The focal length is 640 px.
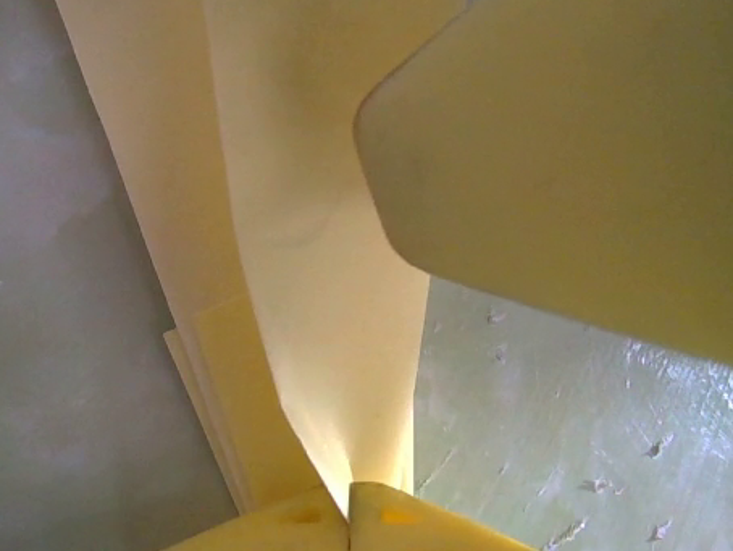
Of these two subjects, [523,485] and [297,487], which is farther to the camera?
[523,485]

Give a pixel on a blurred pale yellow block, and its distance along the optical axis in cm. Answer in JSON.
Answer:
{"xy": [633, 134], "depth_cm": 3.7}

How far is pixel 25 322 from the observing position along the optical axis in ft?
0.248

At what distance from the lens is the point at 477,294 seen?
115 millimetres

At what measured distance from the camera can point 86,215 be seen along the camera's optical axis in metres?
0.080

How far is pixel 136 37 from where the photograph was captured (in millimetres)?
83

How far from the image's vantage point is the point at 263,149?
0.091 meters

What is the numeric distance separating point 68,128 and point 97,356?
0.029 m

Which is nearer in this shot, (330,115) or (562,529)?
(330,115)

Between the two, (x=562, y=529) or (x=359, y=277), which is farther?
(x=562, y=529)

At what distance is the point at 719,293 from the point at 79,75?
7.7cm

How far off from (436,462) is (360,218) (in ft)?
0.141

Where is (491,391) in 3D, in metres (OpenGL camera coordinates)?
(0.022, -0.021, -0.115)

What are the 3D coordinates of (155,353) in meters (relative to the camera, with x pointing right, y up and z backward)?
(-0.028, -0.010, -0.084)

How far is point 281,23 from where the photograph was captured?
9.5 centimetres

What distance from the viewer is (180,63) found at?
8.6cm

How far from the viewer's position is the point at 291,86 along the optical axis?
9.5cm

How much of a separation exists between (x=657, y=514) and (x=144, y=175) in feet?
0.412

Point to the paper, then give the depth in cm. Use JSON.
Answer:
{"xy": [312, 134], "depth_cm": 9.6}
